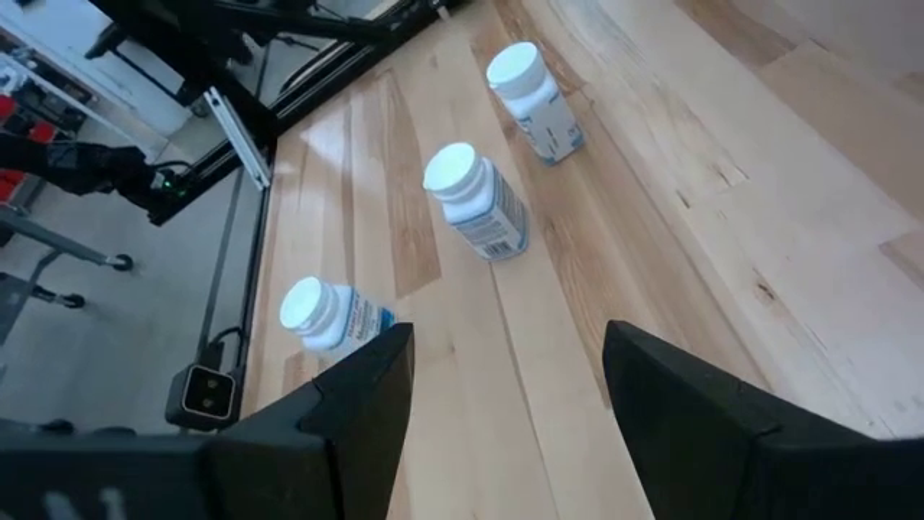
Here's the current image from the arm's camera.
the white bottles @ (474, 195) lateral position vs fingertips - 0.5 centimeters to the left
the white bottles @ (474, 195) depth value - 31.1 centimeters
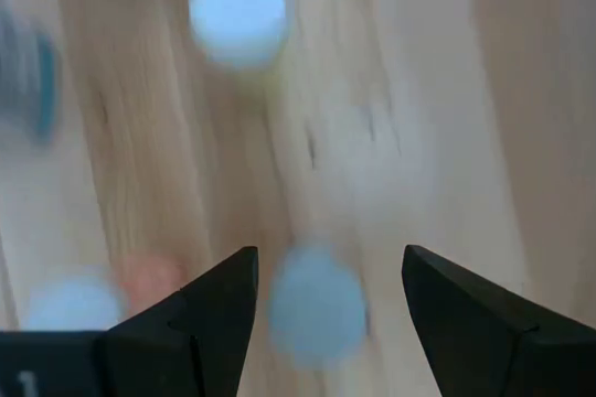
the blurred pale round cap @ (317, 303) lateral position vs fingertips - 0.5 centimeters to the left
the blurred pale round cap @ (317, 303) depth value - 10.4 centimeters
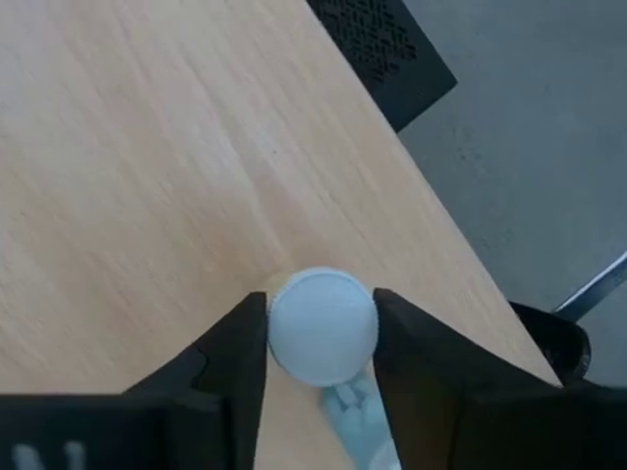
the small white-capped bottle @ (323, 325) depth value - 9.2 centimeters
